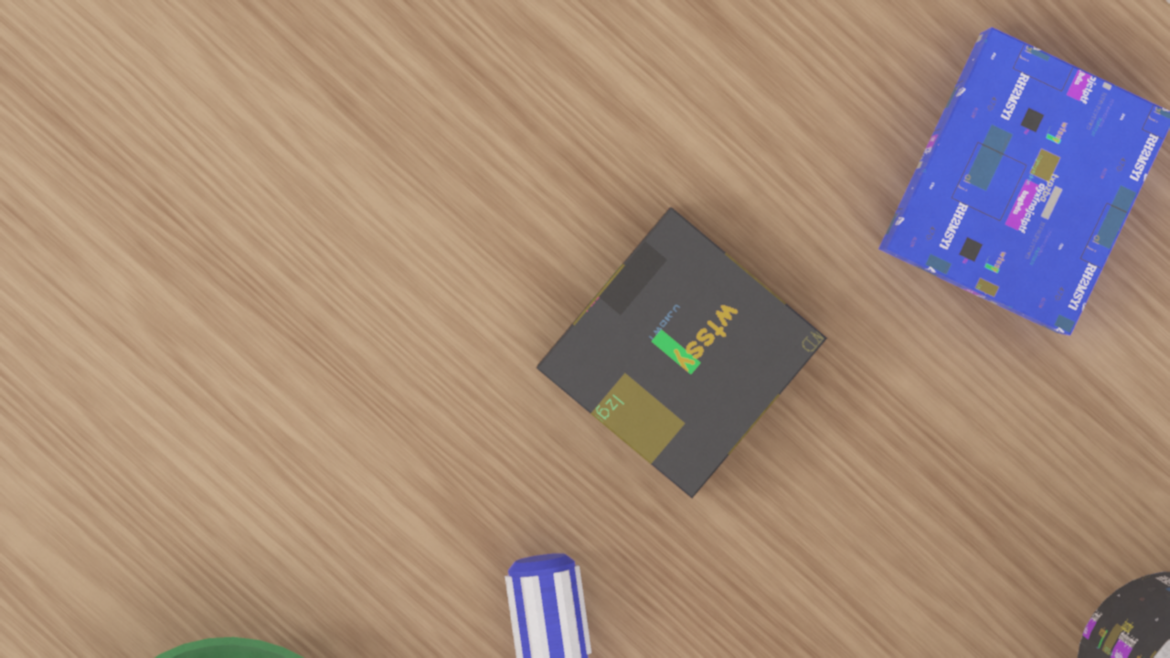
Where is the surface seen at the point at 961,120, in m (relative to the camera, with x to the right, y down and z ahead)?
(0.140, -0.078, 0.919)

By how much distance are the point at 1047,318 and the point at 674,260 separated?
0.141 meters

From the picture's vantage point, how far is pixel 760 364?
3.032 feet

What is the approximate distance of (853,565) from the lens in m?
0.953

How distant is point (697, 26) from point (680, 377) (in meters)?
0.136

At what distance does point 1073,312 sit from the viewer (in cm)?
92.1

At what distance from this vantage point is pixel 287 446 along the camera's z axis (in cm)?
95.2

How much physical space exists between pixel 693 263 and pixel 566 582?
0.423 ft

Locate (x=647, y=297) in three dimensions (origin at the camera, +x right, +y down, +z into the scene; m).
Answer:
(0.023, -0.012, 0.923)

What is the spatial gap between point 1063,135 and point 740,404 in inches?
6.15

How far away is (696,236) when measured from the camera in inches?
36.32

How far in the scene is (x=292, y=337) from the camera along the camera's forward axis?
950 mm

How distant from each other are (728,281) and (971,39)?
13.4cm

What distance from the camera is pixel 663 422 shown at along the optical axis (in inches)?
36.41

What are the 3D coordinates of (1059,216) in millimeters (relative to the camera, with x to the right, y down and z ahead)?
(177, -42, 920)

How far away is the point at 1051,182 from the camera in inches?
36.21

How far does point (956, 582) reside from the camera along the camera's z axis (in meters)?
0.953

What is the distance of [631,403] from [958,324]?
132 mm
